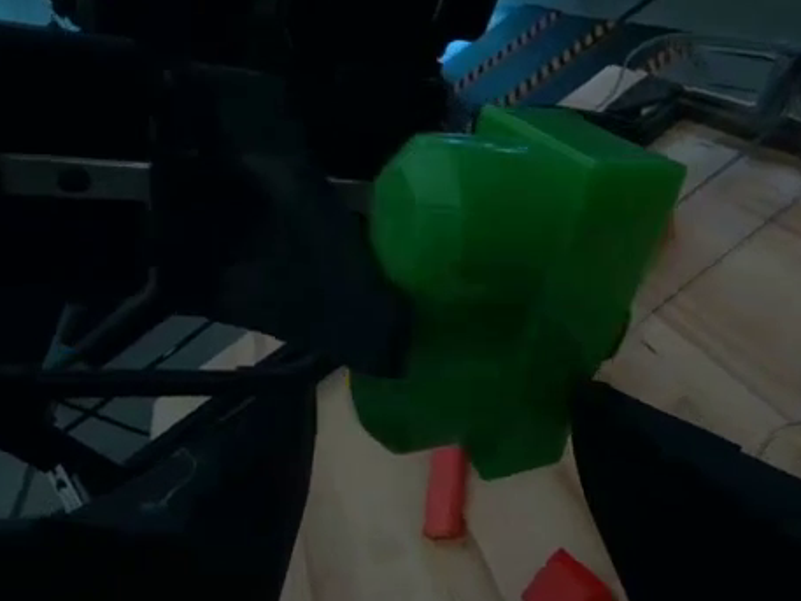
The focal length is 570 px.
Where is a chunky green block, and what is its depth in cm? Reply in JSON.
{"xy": [521, 207], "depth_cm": 8.3}
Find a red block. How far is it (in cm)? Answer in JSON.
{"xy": [584, 589], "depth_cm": 31.0}
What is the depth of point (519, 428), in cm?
10.3
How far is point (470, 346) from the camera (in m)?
0.091
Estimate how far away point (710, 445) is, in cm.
7.6
